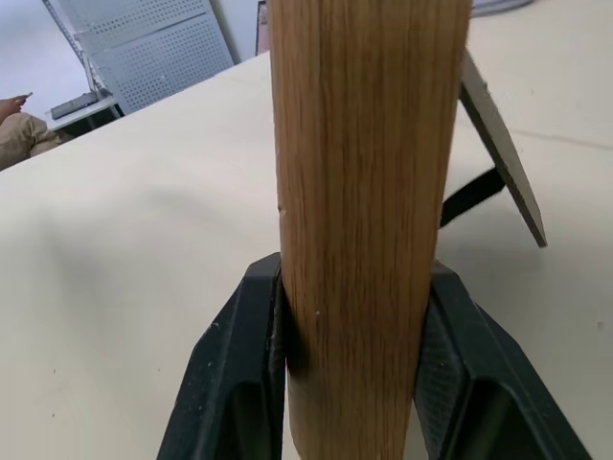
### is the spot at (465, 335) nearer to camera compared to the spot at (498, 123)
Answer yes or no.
Yes.

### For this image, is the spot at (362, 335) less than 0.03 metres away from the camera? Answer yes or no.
No.

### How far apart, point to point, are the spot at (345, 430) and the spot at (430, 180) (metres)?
0.055 metres.

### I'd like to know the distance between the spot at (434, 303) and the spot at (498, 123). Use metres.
0.059 metres.

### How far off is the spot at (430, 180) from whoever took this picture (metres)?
0.062 metres.

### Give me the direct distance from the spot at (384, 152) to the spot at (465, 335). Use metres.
0.033 metres.

